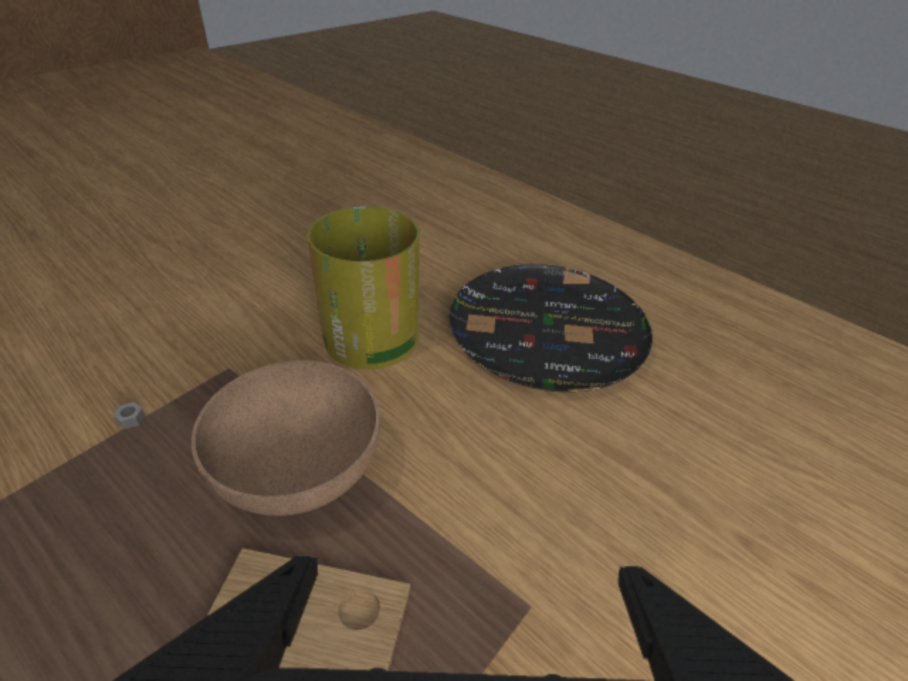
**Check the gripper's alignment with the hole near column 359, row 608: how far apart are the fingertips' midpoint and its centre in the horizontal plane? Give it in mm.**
102 millimetres

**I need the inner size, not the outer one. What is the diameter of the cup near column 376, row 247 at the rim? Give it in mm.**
93 millimetres

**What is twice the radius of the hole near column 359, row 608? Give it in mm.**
26 millimetres

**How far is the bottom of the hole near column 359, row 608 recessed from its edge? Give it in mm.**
6 millimetres

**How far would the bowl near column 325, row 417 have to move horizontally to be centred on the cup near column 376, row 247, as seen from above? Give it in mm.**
168 millimetres

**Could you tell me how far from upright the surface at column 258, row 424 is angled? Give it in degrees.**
50 deg

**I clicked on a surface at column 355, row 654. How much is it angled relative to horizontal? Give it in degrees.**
0 deg

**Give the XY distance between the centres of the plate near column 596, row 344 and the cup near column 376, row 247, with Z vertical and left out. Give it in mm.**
184 millimetres

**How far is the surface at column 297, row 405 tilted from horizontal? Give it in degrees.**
44 deg

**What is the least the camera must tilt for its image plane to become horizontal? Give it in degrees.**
50 deg

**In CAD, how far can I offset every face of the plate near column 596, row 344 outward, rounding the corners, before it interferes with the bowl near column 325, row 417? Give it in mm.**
120 millimetres

